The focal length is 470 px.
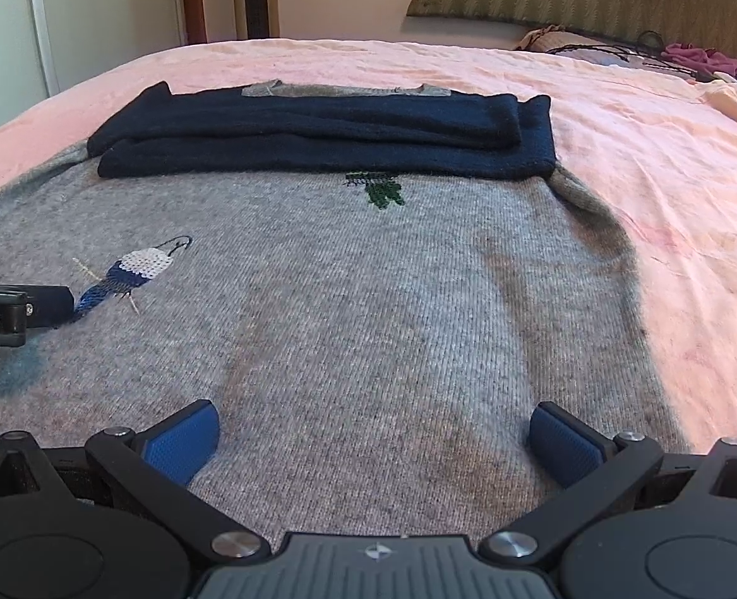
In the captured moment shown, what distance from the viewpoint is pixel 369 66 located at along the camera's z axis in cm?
53.3

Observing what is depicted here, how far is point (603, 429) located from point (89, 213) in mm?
286

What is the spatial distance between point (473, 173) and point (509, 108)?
8.7 centimetres

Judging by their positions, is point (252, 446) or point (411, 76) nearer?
point (252, 446)

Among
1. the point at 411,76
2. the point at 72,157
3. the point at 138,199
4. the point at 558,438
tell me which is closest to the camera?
the point at 558,438

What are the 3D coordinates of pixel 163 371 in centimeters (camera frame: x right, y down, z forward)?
(-7.3, 2.5, 15.5)

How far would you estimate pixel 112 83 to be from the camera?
1.855 feet

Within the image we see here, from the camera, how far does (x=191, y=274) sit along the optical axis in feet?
0.653

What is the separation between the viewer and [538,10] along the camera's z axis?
119.0 cm

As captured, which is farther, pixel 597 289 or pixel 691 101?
pixel 691 101

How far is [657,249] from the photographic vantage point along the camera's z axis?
8.34 inches

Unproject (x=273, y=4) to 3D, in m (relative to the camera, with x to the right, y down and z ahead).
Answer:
(-0.285, -0.875, 1.179)

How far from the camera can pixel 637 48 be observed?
1135 millimetres

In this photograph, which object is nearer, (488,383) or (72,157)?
(488,383)

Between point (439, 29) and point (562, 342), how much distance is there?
1.454 metres

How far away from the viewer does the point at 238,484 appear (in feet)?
0.396

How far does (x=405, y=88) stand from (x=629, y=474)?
458 mm

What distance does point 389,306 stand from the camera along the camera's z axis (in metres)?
0.180

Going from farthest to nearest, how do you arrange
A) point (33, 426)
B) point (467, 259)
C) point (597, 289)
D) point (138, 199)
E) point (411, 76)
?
point (411, 76), point (138, 199), point (467, 259), point (597, 289), point (33, 426)

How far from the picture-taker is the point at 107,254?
21.5 centimetres

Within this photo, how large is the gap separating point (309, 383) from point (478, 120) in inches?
9.71

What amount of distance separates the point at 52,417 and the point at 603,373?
194 millimetres

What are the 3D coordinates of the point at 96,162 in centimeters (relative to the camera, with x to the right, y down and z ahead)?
(-21.2, -10.6, 31.1)
